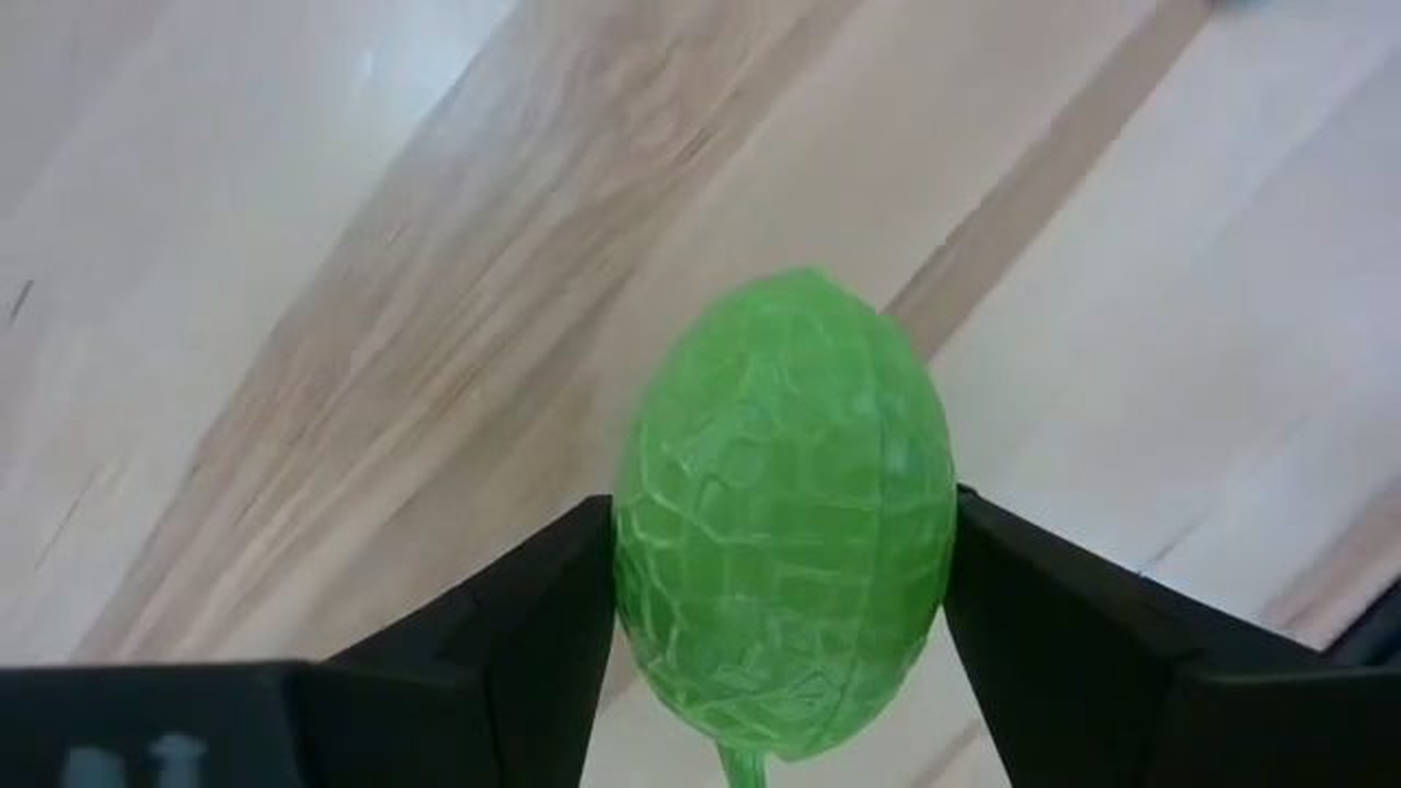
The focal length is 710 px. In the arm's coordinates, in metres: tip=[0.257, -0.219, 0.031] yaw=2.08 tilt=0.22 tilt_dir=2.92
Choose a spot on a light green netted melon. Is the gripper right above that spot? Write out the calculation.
Light green netted melon: pixel (784, 495)
Where the gripper would land: (773, 524)
Gap right in the picture ≈ -0.005 m
Gap up in the picture ≈ 0.013 m
Picture right, in the arm's axes = (cos(yaw), sin(yaw)) = (cos(2.08), sin(2.08)) = (-0.487, 0.873)
Picture up, in the arm's axes = (-sin(yaw), cos(yaw)) = (-0.873, -0.487)
Move = gap right · picture right + gap up · picture up = -0.005 · (-0.487, 0.873) + 0.013 · (-0.873, -0.487) = (-0.009, -0.011) m
Target = tip + move = (0.257, -0.219) + (-0.009, -0.011) = (0.248, -0.230) m
Length of the move = √((-0.009)² + (-0.011)²) = 0.014 m
Lined up (within 0.02 m)? 0.014 < 0.02, so yes
